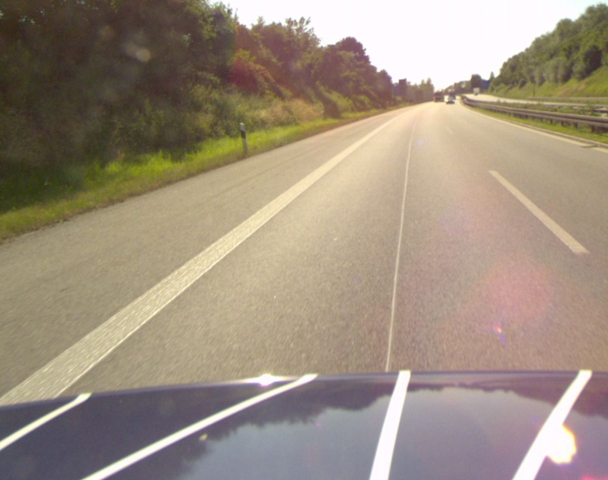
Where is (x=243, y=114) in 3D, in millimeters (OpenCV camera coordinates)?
(-3073, -6515, 28070)

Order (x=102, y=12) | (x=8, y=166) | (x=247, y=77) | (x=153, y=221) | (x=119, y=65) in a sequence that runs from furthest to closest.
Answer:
(x=247, y=77)
(x=102, y=12)
(x=119, y=65)
(x=8, y=166)
(x=153, y=221)

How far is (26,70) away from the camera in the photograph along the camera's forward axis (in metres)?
17.5

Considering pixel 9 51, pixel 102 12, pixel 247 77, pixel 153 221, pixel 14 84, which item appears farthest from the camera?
pixel 247 77

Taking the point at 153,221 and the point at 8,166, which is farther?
the point at 8,166

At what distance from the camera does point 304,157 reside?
52.1 feet

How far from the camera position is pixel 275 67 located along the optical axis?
42543 mm

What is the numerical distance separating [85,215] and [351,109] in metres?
53.7

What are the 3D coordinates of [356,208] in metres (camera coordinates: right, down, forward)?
(0.84, -0.48, 8.30)

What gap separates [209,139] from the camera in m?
22.9

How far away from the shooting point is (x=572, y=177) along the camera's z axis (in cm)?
1022

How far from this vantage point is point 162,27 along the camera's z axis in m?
24.4

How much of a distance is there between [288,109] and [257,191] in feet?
91.4

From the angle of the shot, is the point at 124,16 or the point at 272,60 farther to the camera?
the point at 272,60

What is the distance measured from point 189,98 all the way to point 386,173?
49.9 feet

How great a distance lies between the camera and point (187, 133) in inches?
825

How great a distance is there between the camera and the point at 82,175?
14309 mm

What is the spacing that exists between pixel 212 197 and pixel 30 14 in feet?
57.6

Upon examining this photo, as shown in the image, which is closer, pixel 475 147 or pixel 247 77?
pixel 475 147

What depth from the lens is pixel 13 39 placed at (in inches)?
782

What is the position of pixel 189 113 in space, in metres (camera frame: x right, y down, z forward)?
(-4.54, -5.19, 22.45)

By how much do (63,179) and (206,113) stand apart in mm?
11495

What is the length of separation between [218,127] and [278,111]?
959 cm
